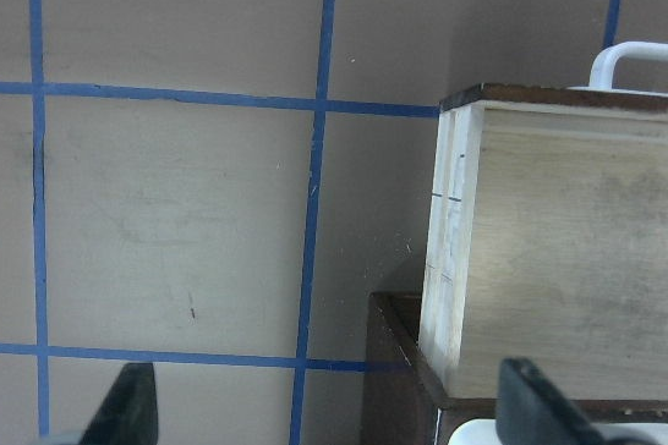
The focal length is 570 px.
[request] Does the end effector need a leftward or rightward shift to align with the white bar handle?
[reply] Relative to the gripper, the white bar handle is on the right.
[request] Give me the range from the camera to the white bar handle.
[reply] The white bar handle appears at a camera distance of 0.339 metres.
[request] My camera shows the white bar handle; should I move up or down in this frame to point straight at it?
[reply] Pointing the TCP at the white bar handle means moving it in the image up.
